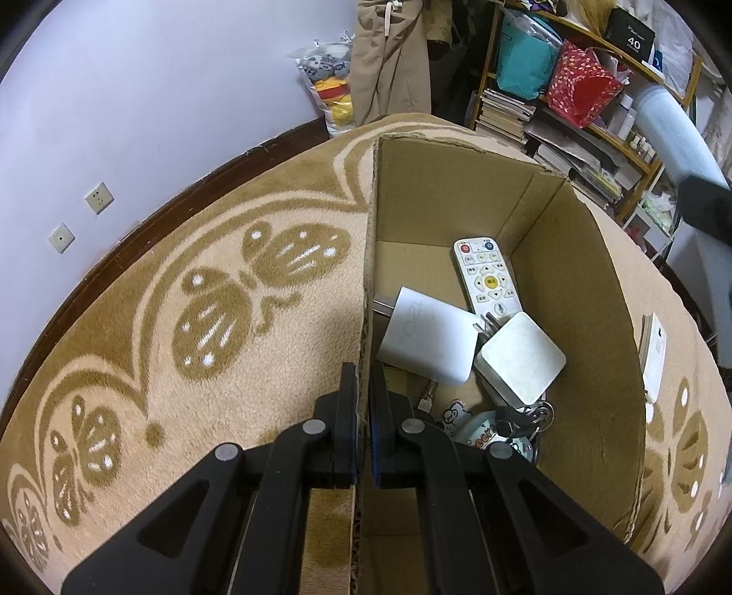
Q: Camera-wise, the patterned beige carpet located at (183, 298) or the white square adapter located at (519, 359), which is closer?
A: Comparing the patterned beige carpet located at (183, 298) with the white square adapter located at (519, 359), the nearer to the camera is the white square adapter.
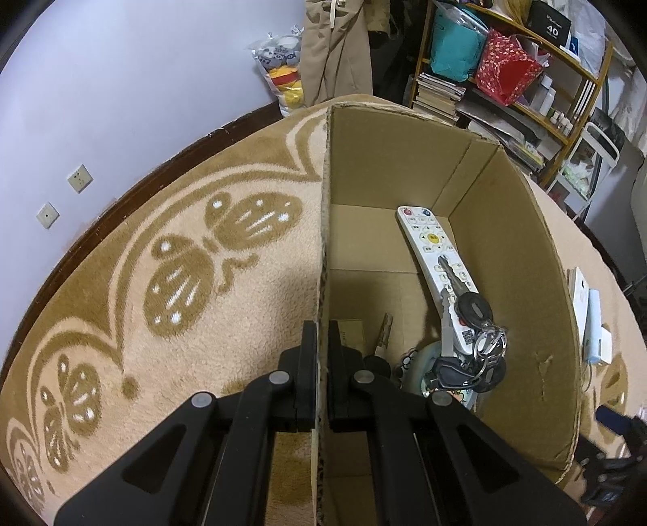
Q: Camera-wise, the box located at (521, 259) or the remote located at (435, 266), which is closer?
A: Comparing the box located at (521, 259) with the remote located at (435, 266), the nearer to the camera is the box.
